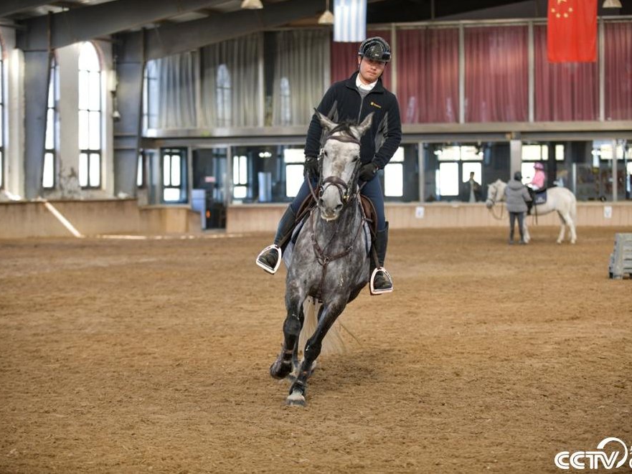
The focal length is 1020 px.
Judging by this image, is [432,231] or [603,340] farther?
[432,231]

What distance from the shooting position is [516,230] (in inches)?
1398

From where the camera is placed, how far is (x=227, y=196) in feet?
132

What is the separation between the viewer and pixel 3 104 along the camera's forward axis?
3208cm

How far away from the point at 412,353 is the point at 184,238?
23.7 metres

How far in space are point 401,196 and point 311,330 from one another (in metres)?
31.1

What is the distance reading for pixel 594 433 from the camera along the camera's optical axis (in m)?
6.65

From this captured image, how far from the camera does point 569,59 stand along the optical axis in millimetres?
25382

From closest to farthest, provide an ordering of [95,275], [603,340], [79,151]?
1. [603,340]
2. [95,275]
3. [79,151]

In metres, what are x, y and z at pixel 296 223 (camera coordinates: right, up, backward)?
(-0.16, 0.11, -8.30)

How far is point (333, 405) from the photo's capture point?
770 centimetres

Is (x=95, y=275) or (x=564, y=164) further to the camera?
(x=564, y=164)

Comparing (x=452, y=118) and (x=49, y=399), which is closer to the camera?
(x=49, y=399)

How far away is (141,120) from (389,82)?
9710mm

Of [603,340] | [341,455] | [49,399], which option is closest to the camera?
[341,455]

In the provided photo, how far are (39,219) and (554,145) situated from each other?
19238 mm

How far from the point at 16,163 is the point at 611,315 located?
23.7m

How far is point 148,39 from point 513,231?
17130mm

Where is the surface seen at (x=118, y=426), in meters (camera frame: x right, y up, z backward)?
(-1.34, -1.29, -6.95)

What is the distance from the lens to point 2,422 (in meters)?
7.08

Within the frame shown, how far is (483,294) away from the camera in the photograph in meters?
15.9

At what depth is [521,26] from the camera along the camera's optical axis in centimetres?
3908

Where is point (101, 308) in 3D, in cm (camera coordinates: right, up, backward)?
(-298, -100, -1422)
